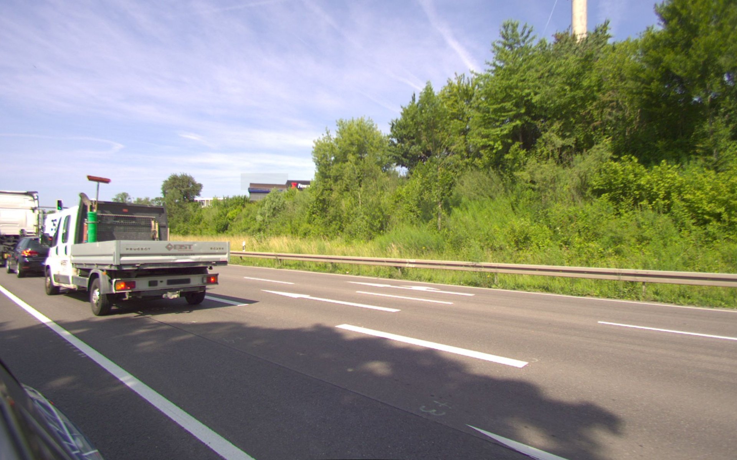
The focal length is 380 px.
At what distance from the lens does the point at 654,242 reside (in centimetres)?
1554

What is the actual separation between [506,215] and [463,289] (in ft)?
34.7

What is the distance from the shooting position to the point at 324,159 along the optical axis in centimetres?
5049

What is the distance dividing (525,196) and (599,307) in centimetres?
1562

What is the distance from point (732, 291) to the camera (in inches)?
432

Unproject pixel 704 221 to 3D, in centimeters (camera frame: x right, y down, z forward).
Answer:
(1326, -28, 1487)

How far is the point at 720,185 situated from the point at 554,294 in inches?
368

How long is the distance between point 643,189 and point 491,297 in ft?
40.3

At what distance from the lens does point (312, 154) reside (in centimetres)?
4986

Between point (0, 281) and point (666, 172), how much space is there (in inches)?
1047

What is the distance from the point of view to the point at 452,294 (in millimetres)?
10713

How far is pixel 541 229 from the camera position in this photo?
679 inches

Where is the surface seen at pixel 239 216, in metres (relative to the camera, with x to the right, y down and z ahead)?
(-19.15, -1.94, 59.51)

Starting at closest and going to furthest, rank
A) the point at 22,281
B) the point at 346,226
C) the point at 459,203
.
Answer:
the point at 22,281 < the point at 459,203 < the point at 346,226

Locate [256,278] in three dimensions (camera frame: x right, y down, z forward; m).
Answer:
(-4.28, 1.93, 15.41)

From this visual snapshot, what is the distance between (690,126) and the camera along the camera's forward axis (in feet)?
65.5

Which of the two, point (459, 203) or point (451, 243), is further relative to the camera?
point (459, 203)

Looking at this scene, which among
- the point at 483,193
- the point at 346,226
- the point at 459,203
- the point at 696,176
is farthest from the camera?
the point at 346,226

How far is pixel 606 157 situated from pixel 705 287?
946cm

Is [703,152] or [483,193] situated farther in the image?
[483,193]

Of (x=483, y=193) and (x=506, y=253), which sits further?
(x=483, y=193)

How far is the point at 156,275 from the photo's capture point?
26.1 feet

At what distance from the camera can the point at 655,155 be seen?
20922 mm
